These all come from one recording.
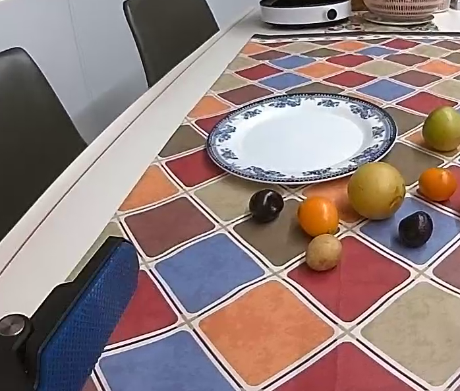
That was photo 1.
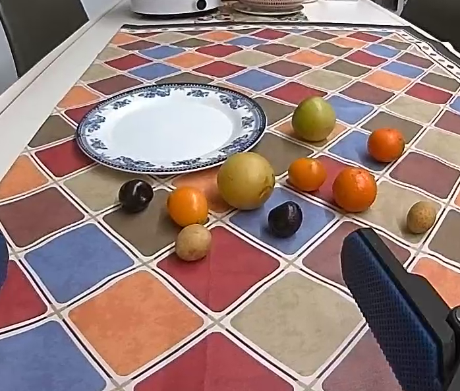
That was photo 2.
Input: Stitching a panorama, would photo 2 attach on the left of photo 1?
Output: no
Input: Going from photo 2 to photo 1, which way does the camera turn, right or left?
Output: left
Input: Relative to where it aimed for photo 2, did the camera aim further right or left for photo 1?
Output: left
